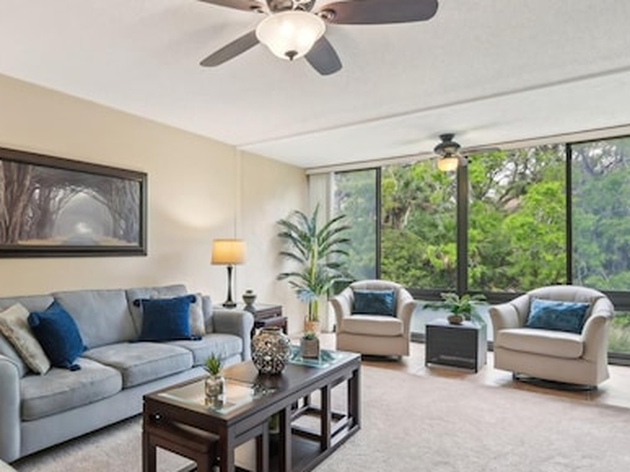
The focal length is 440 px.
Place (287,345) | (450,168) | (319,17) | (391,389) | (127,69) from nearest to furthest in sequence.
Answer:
(319,17) < (287,345) < (127,69) < (391,389) < (450,168)

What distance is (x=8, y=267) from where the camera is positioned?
3.05 meters

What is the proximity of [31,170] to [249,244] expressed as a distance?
2852 millimetres

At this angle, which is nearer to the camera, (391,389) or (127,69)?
(127,69)

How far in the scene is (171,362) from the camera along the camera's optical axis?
10.2ft

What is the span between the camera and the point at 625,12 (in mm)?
2658

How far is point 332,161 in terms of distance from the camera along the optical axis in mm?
6486

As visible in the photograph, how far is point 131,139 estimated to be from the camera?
13.2 feet

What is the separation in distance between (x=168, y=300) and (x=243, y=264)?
1.49 m

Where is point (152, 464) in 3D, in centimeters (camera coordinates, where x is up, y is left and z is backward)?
(-108, 78, -195)

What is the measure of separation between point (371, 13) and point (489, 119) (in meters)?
2.87

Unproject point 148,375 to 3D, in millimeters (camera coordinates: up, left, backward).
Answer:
(-976, 1174, -2921)

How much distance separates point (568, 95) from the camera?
3943 millimetres

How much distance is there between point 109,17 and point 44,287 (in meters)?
2.12

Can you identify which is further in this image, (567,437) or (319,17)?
(567,437)

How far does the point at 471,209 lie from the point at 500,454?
11.6ft

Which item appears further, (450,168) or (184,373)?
(450,168)

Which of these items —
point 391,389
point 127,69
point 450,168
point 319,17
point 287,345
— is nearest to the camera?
point 319,17

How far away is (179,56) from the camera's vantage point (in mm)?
2915

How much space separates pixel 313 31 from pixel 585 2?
153 centimetres

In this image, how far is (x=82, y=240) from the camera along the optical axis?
3532mm

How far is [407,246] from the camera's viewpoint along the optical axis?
6.19m

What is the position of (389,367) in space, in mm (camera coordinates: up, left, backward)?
(-1381, -750, -4694)
